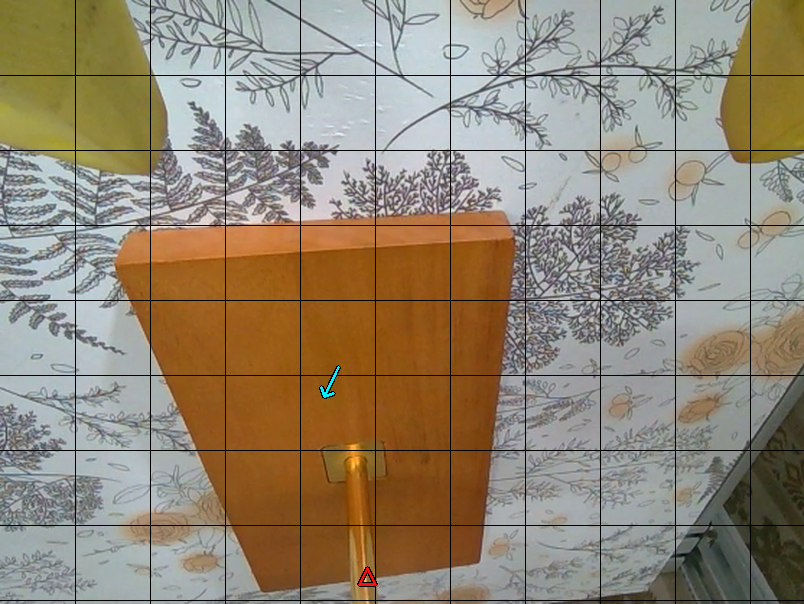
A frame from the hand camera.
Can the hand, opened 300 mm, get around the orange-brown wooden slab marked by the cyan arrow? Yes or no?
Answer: yes
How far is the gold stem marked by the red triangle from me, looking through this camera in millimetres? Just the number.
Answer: 201
